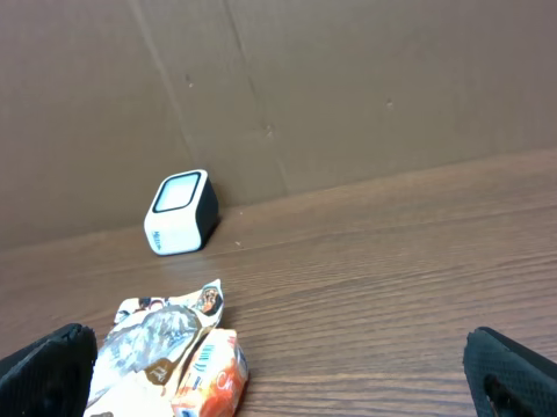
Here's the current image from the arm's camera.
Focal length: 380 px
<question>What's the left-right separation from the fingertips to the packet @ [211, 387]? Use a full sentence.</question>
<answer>To line the gripper up with the packet @ [211, 387], it needs to move 56 mm to the left.</answer>
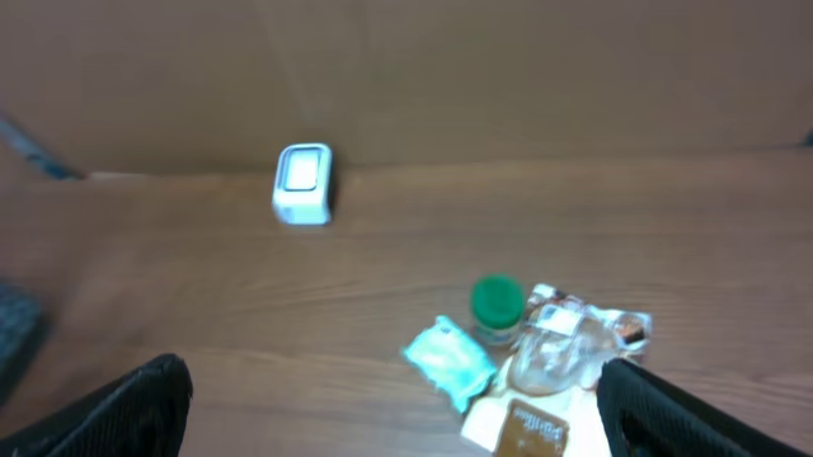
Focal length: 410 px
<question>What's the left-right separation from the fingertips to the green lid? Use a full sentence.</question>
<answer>To line the gripper up with the green lid, it needs to move 113 mm to the right.</answer>
